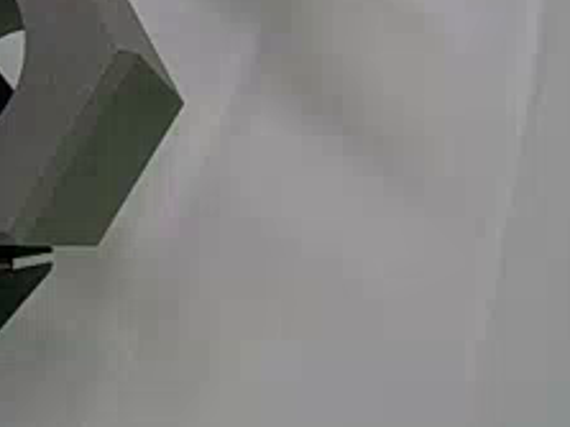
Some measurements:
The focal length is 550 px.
From the viewpoint of this photo, the spot at x=154, y=19 is 32.5 cm away.
Depth-wise, the spot at x=226, y=124 exceeds the spot at x=26, y=349 by 8.1 cm.
The spot at x=256, y=372 is more remote from the camera than the spot at x=67, y=374 by 4.8 cm.
The spot at x=469, y=195 is at a depth of 42.8 cm.
The estimated depth of the spot at x=563, y=420 from the camera is 42.7 cm.
